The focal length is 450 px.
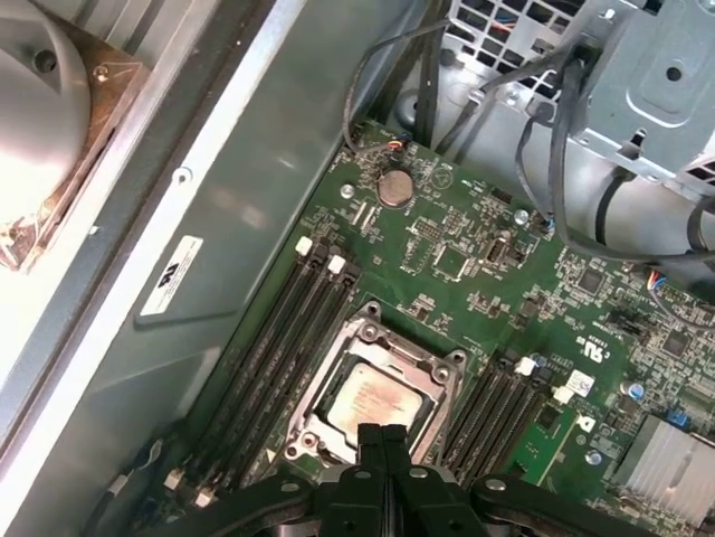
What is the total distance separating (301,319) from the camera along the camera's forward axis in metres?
0.255

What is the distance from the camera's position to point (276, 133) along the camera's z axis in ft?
0.557

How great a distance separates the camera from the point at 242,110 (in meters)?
0.110

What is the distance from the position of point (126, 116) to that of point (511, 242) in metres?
0.257

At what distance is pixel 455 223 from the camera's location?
254mm

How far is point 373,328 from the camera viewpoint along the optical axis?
24.7 cm

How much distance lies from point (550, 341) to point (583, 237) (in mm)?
62

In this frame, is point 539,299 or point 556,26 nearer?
point 556,26

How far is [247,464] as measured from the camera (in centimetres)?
25.4

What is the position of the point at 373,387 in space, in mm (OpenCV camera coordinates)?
(10, 63, 245)

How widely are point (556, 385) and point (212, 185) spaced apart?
0.697 ft

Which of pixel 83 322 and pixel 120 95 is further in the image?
pixel 120 95

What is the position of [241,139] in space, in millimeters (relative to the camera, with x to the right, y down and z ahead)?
(-37, -44, 144)

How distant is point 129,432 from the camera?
0.655 ft

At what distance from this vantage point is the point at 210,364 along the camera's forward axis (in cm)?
25.6

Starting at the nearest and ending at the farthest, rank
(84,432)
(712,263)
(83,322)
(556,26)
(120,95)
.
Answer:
(83,322) < (84,432) < (556,26) < (712,263) < (120,95)

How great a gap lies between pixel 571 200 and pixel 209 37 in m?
0.227

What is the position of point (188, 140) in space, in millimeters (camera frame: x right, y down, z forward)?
(-41, -33, 110)

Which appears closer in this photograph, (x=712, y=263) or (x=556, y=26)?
(x=556, y=26)

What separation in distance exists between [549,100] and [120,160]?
0.272 metres

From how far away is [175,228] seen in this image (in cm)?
11.0

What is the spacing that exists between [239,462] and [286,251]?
125 mm

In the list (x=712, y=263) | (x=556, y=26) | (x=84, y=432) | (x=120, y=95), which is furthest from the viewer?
(x=120, y=95)
